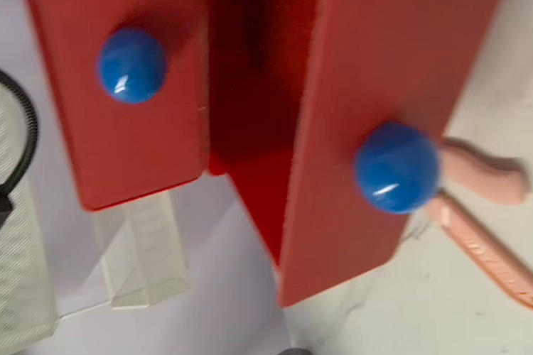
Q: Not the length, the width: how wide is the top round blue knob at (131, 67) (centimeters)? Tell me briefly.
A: Looks like 3.0 centimetres.
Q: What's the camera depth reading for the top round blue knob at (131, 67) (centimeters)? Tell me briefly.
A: Roughly 21.2 centimetres from the viewpoint.
